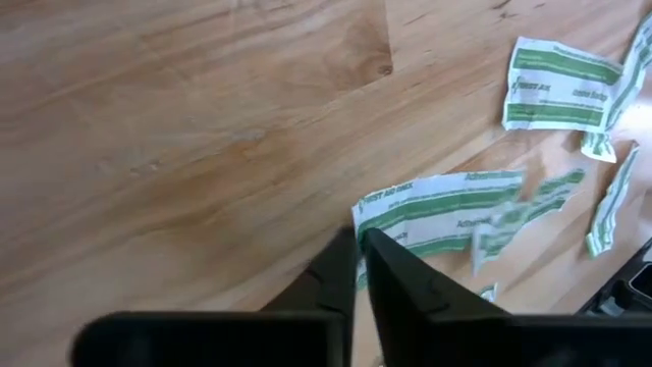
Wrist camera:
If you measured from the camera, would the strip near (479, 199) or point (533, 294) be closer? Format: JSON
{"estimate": "strip near (479, 199)"}
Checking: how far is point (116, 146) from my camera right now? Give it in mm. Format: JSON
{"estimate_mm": 61}
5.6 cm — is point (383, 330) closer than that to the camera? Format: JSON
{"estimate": false}
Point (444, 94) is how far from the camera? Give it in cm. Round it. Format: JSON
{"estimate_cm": 10}
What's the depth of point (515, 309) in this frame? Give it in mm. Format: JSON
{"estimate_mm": 205}
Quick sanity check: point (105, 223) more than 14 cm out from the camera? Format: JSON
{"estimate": false}
